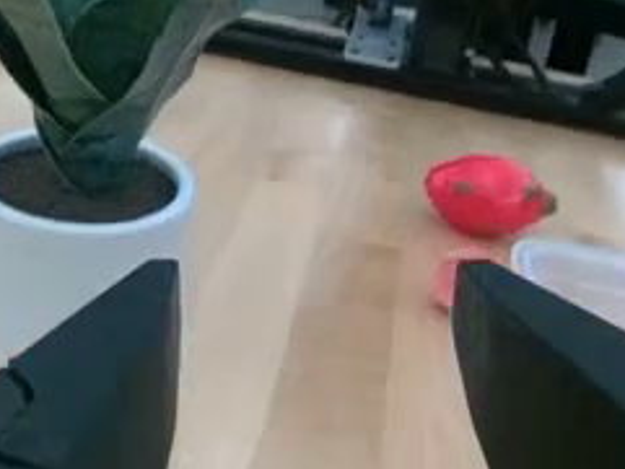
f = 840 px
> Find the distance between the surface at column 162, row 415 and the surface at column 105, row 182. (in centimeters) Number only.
25.0
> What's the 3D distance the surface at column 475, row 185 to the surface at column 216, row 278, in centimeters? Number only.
17.0
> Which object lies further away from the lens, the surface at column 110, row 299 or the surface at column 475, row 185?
surface at column 475, row 185
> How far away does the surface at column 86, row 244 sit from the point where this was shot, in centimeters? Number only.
30.4
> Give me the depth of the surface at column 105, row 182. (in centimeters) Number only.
33.0
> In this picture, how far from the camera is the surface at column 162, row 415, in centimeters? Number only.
9.2
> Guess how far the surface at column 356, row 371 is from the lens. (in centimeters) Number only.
38.1
